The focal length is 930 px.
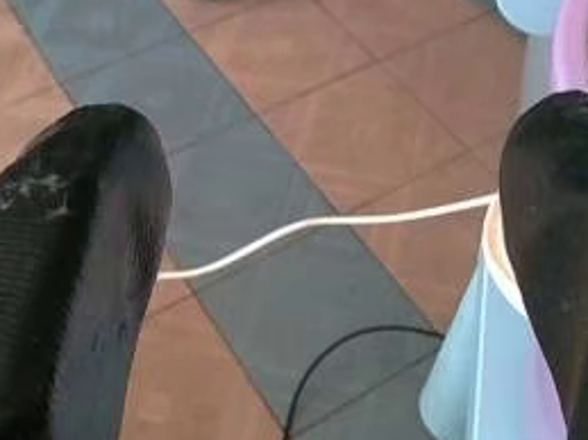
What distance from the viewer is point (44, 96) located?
1.19 m

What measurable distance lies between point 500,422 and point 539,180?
533 mm

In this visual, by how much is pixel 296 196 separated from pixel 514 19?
556 millimetres

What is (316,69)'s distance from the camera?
1.21 meters

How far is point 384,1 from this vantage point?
1294mm

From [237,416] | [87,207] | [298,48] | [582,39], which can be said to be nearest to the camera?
[87,207]

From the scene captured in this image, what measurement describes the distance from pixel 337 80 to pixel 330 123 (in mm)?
78

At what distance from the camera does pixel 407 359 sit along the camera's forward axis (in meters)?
0.97

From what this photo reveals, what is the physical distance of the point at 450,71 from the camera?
1.21 metres

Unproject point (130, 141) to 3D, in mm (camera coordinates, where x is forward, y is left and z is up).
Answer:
(88, 16, 8)

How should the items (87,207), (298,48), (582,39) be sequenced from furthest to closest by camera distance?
1. (298,48)
2. (582,39)
3. (87,207)

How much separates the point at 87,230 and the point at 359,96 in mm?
1131

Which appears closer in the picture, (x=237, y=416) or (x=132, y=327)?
(x=132, y=327)

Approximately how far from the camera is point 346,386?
0.96m

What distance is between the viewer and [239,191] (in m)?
1.09

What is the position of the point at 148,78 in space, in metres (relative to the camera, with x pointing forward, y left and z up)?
(1.208, 0.191, 0.188)

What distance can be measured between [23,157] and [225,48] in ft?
3.88

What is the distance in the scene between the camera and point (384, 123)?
115.6 cm

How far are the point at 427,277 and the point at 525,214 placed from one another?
0.94 meters

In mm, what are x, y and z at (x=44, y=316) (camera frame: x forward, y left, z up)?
(64, 17, -6)

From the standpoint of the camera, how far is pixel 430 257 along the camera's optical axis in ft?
3.42

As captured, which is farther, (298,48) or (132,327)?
(298,48)
